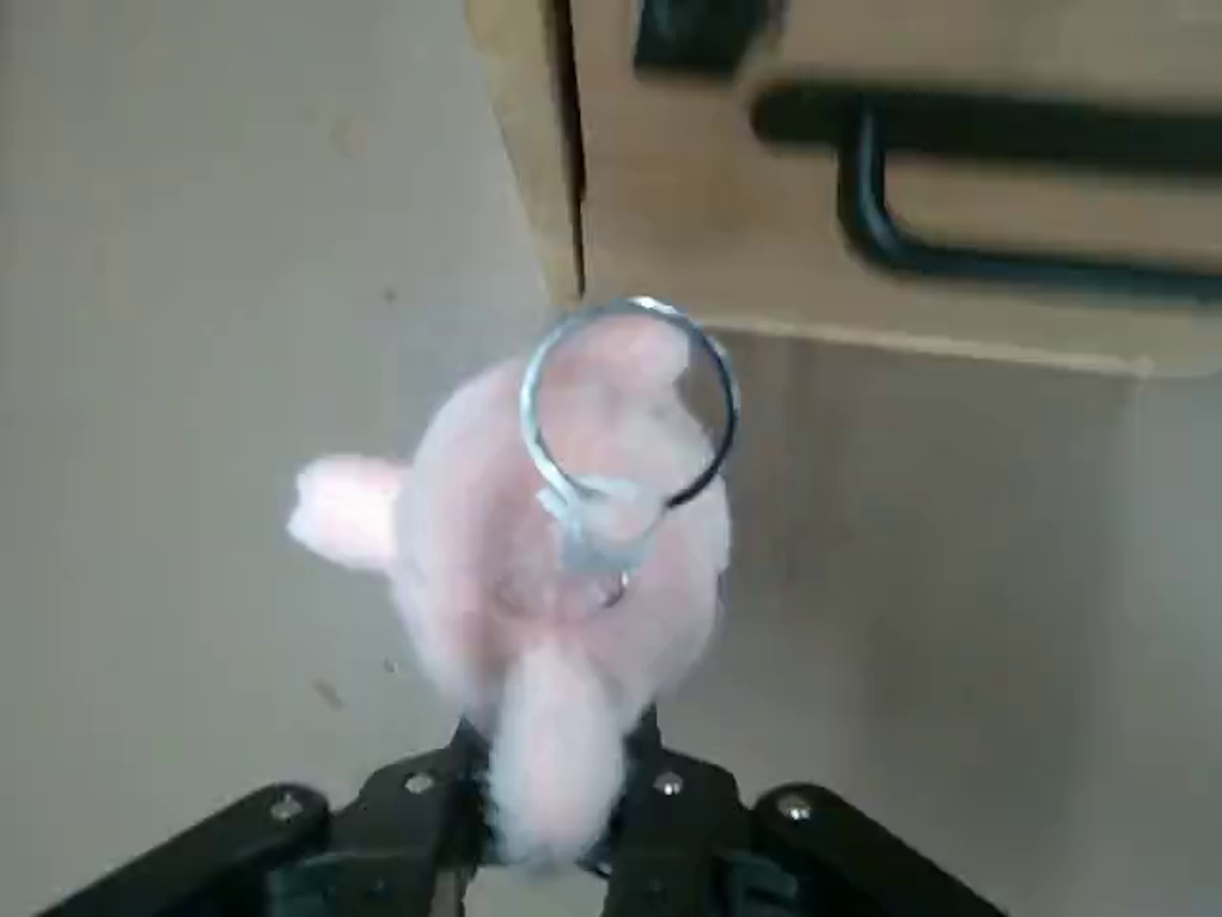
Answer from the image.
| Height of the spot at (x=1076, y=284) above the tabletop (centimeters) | 25.7 |
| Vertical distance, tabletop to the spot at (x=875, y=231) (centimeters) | 25.5 |
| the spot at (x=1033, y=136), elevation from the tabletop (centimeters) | 25.4 |
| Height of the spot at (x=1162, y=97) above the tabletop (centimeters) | 26.8 |
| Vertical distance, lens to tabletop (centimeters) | 40.5 |
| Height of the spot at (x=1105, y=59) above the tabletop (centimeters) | 27.7 |
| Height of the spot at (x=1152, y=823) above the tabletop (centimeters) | 0.0 |
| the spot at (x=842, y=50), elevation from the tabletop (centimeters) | 27.2 |
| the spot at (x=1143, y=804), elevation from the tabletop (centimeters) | 0.0 |
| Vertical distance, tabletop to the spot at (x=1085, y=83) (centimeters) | 27.0 |
